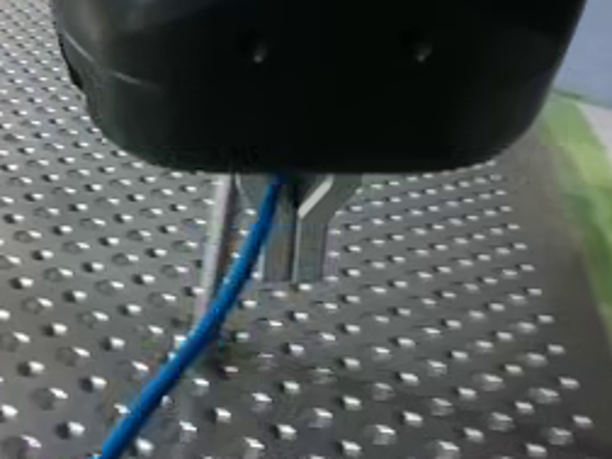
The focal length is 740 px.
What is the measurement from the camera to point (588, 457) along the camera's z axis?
249 mm

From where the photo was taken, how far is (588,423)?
0.265 metres

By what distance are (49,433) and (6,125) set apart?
0.212 metres

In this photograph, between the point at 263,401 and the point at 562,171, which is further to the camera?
the point at 562,171

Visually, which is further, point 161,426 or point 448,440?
point 448,440

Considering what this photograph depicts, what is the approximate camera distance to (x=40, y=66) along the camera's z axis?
17.31 inches

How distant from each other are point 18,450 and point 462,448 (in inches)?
5.29

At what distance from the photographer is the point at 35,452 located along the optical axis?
0.646ft

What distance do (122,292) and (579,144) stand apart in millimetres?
373

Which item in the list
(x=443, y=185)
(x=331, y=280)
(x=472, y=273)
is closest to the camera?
(x=331, y=280)

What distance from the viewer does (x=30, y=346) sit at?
0.232 m

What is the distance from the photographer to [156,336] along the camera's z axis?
0.832ft

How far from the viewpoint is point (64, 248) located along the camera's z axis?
0.285 meters

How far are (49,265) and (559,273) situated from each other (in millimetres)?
230

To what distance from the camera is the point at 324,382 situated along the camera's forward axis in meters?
0.252

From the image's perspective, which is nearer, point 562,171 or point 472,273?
point 472,273

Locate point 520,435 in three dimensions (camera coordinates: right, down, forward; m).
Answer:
(0.070, 0.068, 0.251)

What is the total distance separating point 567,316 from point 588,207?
130 millimetres

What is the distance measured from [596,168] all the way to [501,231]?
147 millimetres

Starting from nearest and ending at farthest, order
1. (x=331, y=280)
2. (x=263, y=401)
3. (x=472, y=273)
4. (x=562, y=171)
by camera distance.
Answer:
(x=263, y=401)
(x=331, y=280)
(x=472, y=273)
(x=562, y=171)

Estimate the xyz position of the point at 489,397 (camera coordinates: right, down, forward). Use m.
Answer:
(0.063, 0.058, 0.264)

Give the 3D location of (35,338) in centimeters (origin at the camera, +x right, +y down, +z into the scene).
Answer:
(-8.9, 3.6, 23.5)

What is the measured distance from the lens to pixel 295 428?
228 millimetres
